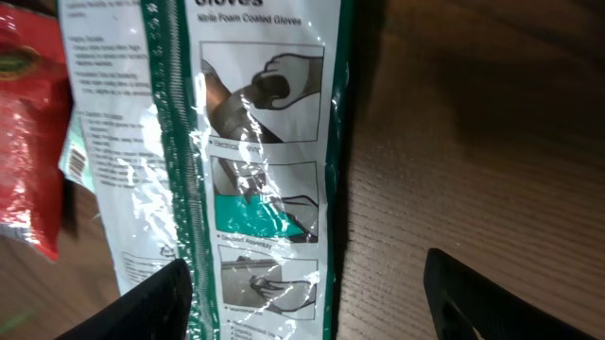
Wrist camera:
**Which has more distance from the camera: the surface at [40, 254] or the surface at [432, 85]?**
The surface at [40, 254].

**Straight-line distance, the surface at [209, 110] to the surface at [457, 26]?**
0.111 m.

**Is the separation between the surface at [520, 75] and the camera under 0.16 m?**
Yes.

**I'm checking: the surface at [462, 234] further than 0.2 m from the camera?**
No.

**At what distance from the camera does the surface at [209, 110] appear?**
0.130 m.

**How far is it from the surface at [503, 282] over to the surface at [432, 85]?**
0.097 m.

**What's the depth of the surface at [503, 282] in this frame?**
0.141 m.

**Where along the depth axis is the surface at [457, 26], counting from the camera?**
0.128 m.

